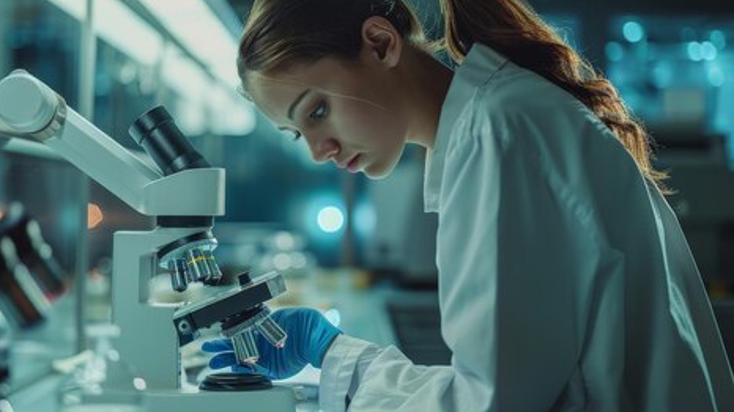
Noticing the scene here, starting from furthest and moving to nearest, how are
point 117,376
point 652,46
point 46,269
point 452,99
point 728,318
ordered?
point 652,46 > point 728,318 > point 452,99 > point 117,376 > point 46,269

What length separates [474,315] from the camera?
3.48ft

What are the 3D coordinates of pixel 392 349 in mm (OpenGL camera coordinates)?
(35, -194, -1319)

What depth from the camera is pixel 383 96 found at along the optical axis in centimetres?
138

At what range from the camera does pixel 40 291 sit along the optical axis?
0.70m

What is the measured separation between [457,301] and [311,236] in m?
3.80

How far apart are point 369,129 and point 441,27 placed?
0.28 metres

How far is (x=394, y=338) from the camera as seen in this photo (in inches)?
92.7

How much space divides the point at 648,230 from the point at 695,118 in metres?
3.26

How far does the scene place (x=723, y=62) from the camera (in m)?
4.74

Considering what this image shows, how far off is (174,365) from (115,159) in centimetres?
29

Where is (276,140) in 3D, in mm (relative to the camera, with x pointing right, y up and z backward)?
(-472, 341, -5075)

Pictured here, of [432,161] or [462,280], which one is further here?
[432,161]

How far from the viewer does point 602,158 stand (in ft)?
3.68

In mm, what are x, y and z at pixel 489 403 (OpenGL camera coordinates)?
(130, -211, -1050)

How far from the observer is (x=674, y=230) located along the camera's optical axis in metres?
1.31

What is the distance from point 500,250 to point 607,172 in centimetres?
18

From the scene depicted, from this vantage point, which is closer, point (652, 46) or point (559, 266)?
point (559, 266)

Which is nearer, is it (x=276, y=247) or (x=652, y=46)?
(x=276, y=247)

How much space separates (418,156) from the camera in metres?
4.55

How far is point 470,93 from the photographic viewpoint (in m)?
1.26

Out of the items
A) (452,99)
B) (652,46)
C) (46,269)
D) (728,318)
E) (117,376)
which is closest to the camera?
(46,269)

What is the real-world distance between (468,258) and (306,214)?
12.9 ft
